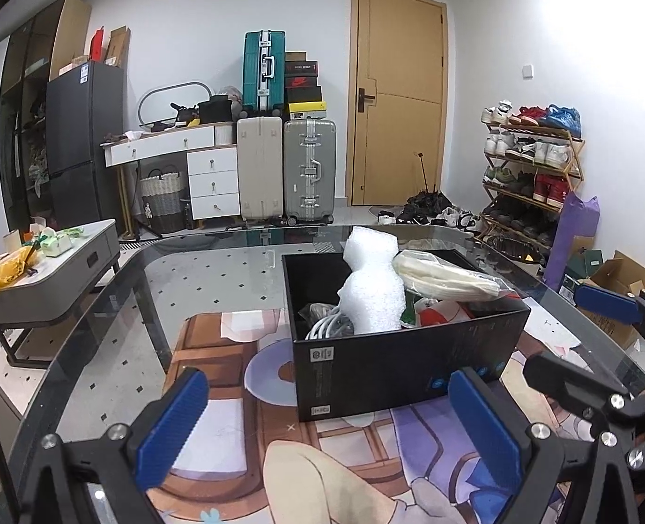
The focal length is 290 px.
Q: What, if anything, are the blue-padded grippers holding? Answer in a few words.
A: Nothing, they are empty
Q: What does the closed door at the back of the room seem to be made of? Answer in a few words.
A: Wood
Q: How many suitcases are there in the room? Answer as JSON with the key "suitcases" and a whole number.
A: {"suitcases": 3}
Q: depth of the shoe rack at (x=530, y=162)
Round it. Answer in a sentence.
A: Relative to the camera, the shoe rack at (x=530, y=162) sits at a depth of 48in.
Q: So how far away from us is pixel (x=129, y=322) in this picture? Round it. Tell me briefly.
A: Pixel (x=129, y=322) sits 12in from the camera.
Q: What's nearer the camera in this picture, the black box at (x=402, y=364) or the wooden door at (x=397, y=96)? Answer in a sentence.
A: In the depth comparison of the black box at (x=402, y=364) and the wooden door at (x=397, y=96), the closer one is the black box.
